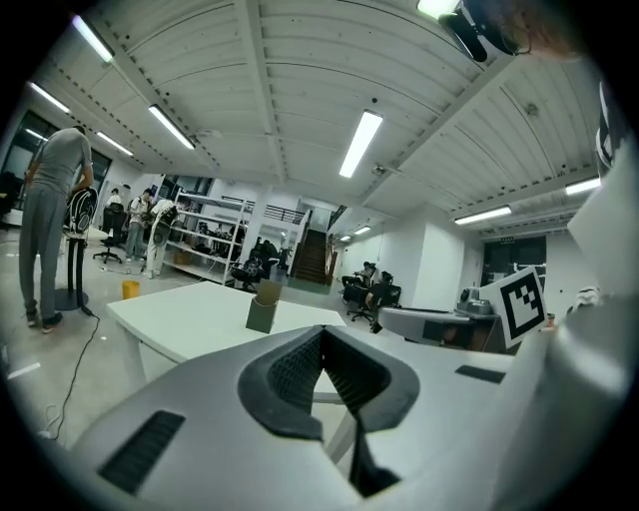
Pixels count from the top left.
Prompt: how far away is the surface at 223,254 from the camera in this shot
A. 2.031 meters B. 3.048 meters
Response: B. 3.048 meters

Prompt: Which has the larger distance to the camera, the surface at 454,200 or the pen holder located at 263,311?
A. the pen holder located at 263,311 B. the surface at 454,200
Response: B. the surface at 454,200

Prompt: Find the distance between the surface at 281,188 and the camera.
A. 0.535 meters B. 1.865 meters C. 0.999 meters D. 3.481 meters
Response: D. 3.481 meters

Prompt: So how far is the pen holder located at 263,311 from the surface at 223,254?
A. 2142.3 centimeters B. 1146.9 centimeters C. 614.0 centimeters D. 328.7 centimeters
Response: D. 328.7 centimeters

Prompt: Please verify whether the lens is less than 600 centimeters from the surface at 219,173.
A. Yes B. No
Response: A. Yes

